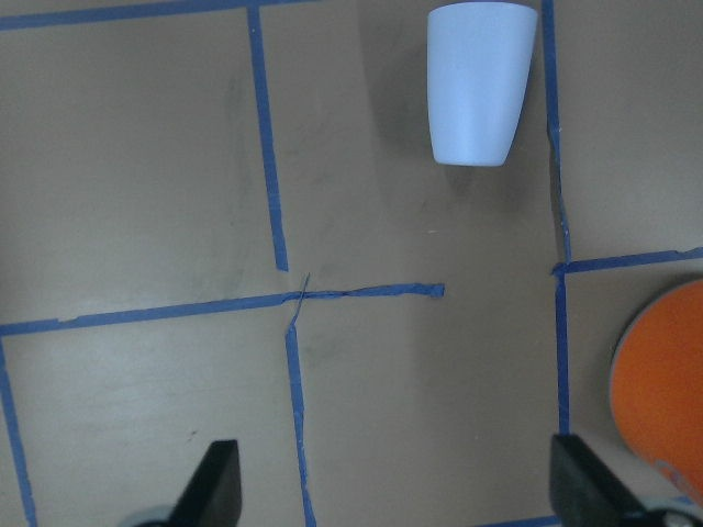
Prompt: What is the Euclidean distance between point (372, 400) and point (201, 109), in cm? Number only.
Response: 28.2

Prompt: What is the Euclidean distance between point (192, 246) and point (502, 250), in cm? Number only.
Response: 26.0

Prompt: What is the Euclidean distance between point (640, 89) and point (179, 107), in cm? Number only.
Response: 38.3

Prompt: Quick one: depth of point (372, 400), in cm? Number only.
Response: 44.3

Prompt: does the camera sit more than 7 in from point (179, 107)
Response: yes

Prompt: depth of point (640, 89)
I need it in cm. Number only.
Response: 42.8

